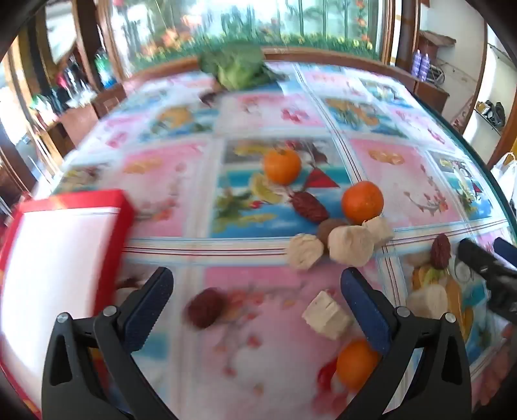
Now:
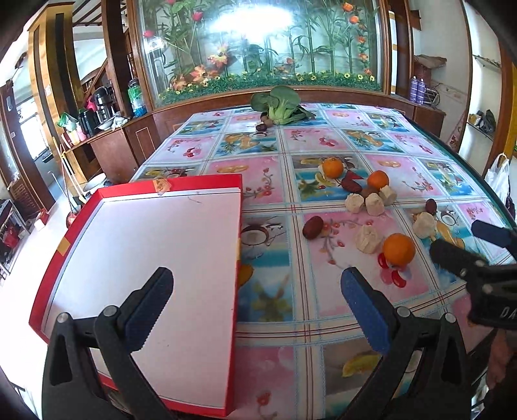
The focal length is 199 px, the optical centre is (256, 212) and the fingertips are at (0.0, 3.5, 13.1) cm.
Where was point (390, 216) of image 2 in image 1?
[372, 277]
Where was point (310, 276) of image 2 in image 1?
[188, 393]
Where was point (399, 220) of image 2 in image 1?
[387, 284]
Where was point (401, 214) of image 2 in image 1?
[393, 269]
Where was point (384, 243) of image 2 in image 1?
[340, 352]
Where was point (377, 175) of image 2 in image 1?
[361, 193]
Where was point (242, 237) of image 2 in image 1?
[112, 299]
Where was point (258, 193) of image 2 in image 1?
[155, 213]
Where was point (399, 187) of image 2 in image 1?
[399, 207]
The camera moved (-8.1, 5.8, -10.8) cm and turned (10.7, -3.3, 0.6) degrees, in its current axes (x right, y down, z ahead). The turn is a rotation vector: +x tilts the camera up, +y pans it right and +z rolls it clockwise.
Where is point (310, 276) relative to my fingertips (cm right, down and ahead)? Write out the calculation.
Match in image 1: (188, 393)
Lens distortion: too large to triangulate
Estimated depth ≈ 16.8 cm
Right of the camera ≈ 4.8 cm
Down from the camera ≈ 5.7 cm
Offset = (right, down, depth) - fingertips = (4.8, 5.7, 16.8) - (0.0, 3.5, 13.1) = (4.8, 2.2, 3.7) cm
Between the fingers? no
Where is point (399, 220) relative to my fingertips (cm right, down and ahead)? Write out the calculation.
Match in image 1: (387, 284)
Lens distortion: too large to triangulate
Estimated depth ≈ 20.0 cm
Right of the camera ≈ 17.7 cm
Down from the camera ≈ 0.9 cm
Offset = (right, down, depth) - fingertips = (17.7, 0.9, 20.0) - (0.0, 3.5, 13.1) = (17.7, -2.6, 6.9) cm
Between the fingers? no
